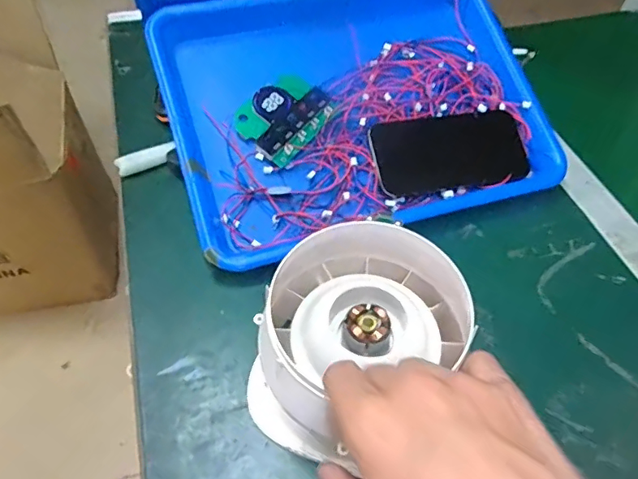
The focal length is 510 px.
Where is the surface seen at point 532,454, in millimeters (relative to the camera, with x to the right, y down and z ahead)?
(77, 77, 184)

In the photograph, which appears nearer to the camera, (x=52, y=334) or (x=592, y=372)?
(x=592, y=372)

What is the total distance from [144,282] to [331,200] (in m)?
0.167

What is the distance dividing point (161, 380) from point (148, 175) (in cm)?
20.3

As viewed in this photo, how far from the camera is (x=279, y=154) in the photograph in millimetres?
439

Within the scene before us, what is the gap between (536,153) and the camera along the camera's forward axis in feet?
1.557

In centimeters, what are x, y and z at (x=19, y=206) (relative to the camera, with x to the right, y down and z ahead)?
(-55.5, -6.1, 94.6)

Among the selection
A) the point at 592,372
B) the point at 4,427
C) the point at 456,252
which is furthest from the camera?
the point at 4,427

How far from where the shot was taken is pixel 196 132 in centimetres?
44.4

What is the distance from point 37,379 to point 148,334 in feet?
2.937

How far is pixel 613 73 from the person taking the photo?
2.551 feet

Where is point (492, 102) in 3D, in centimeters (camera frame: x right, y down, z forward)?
(16.7, -13.2, 49.2)

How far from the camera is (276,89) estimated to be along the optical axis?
45.8 cm

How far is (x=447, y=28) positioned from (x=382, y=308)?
35.2 cm

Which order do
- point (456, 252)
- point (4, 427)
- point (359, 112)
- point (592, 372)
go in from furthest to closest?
point (4, 427), point (359, 112), point (456, 252), point (592, 372)

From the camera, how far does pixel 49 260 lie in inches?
42.20

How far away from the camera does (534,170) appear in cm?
47.1

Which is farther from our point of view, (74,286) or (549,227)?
(74,286)

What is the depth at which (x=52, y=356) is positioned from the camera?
112.4 cm

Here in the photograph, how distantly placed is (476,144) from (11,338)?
1.095 metres

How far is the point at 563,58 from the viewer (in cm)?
75.3

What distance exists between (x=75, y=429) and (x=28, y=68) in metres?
0.831

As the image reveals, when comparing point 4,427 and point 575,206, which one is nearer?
point 575,206
